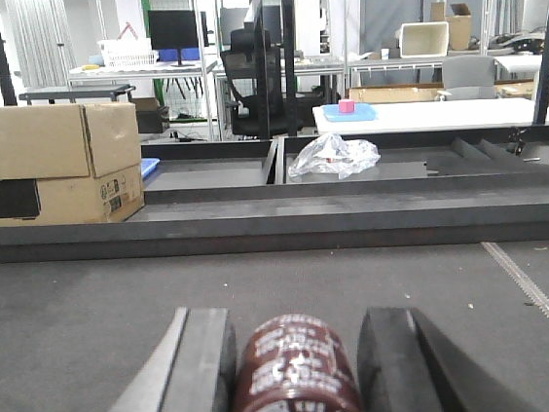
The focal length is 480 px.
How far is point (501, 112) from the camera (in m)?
2.16
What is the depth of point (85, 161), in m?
0.89
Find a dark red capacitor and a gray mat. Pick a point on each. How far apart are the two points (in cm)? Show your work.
Dark red capacitor: pixel (295, 385), depth ≈ 9.2 cm
Gray mat: pixel (84, 287), depth ≈ 84.1 cm
Difference across the image ≈ 38.1 cm
Depth difference = 84.1 - 9.2 = 74.9 cm
Straight-line distance = sqrt(difference across the image^2 + depth difference^2) = sqrt(38.1^2 + 74.9^2) = 84.0 cm
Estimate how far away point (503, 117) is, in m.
2.06
